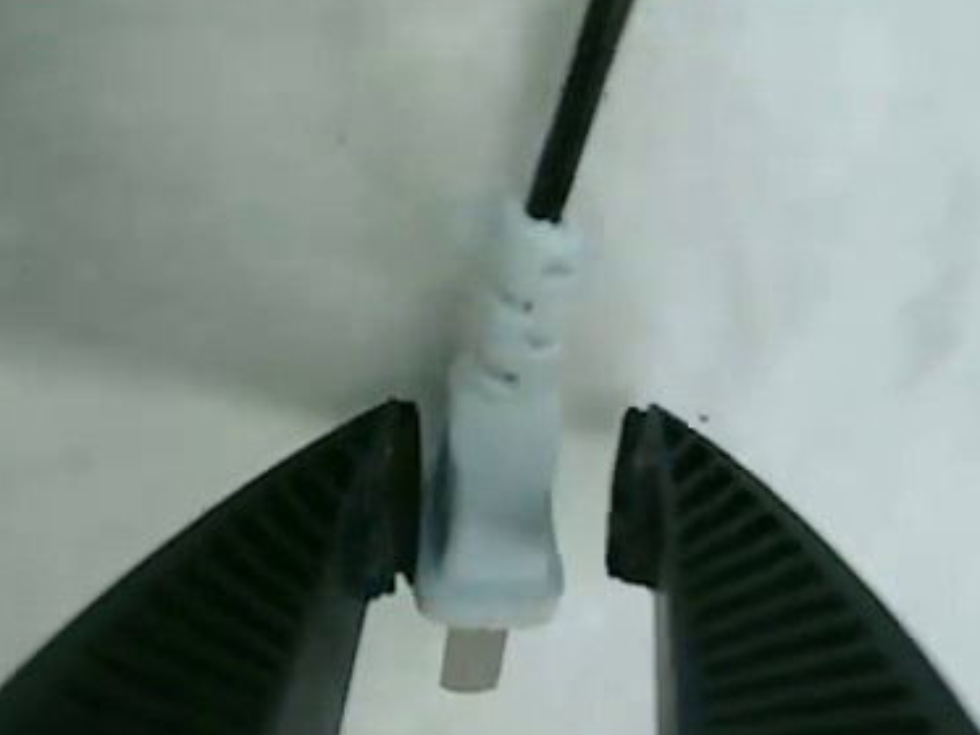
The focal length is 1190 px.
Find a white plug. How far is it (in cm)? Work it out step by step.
Pixel: (487, 578)
Edge pixels: (440, 447), (558, 451)
Size in pixels = sqrt((558 - 440)**2 + (451 - 447)**2) = 118 px
Real size ~ 1.3 cm
Distance from the camera = focal length * real size / size in pixels = 1190 * 1.3 / 118 = 13.1 cm
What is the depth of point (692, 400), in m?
0.13
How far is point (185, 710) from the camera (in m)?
0.09
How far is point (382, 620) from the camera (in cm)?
15.8
